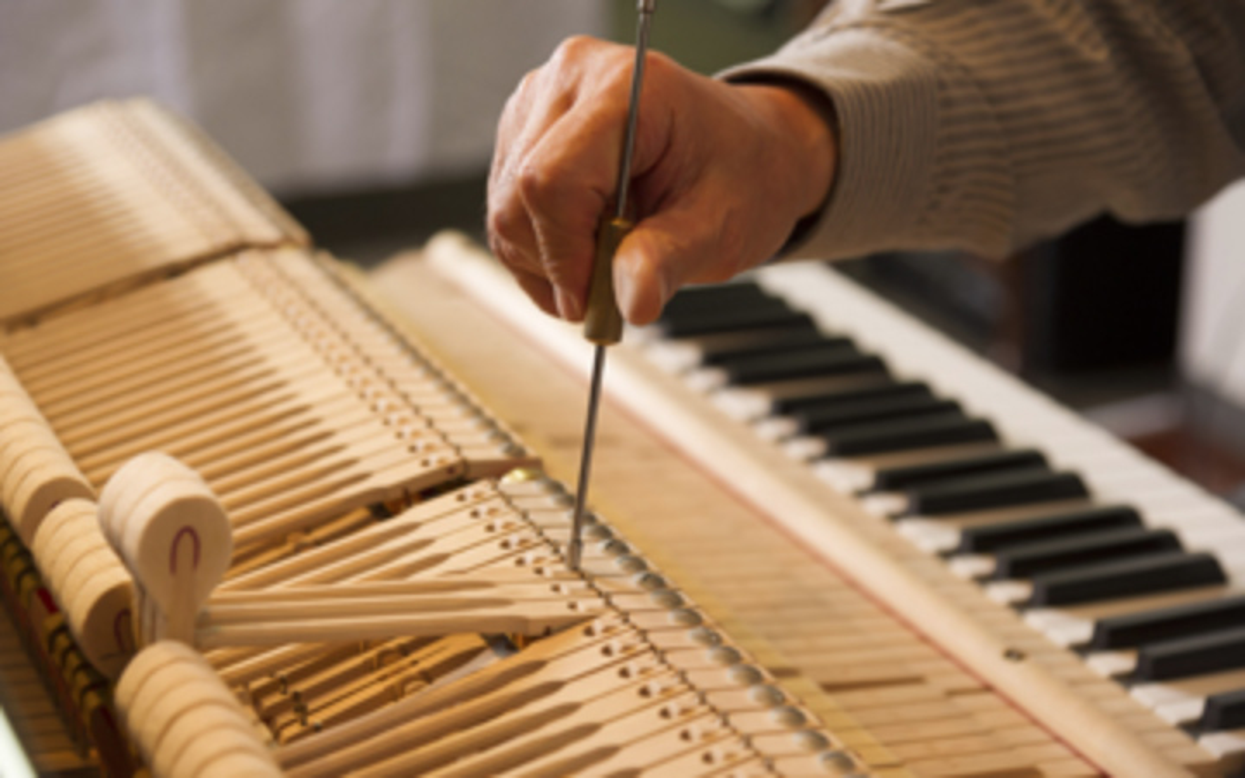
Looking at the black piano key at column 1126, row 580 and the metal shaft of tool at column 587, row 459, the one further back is the black piano key.
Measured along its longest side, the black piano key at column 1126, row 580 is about 8.5 cm.
